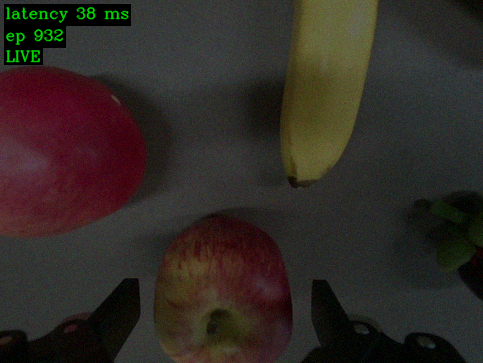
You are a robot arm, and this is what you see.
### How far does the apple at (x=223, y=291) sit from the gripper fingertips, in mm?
about 46mm

